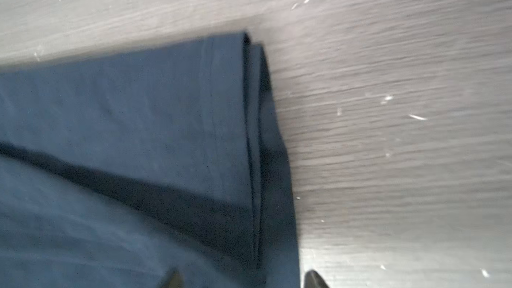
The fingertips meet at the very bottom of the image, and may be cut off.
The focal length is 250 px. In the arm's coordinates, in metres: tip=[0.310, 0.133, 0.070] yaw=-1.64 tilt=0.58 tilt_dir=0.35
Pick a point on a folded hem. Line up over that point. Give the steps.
Folded hem: pixel (257, 148)
Going straight down, the gripper lands at: (271, 236)
Offset right in the image ≈ -0.006 m
Offset up in the image ≈ 0.049 m
Image right, in the arm's axes = (cos(yaw), sin(yaw)) = (cos(-1.64), sin(-1.64)) = (-0.069, -0.998)
Image up, in the arm's axes = (-sin(yaw), cos(yaw)) = (0.998, -0.069)
Move = offset right × image right + offset up × image up = -0.006 × (-0.069, -0.998) + 0.049 × (0.998, -0.069) = (0.049, 0.003) m
Target = tip + move = (0.310, 0.133) + (0.049, 0.003) = (0.359, 0.136) m
Length of the move = √(0.049² + 0.003²) = 0.049 m
Lined up before moving (within 0.02 m)? 0.049 ≥ 0.02, so no
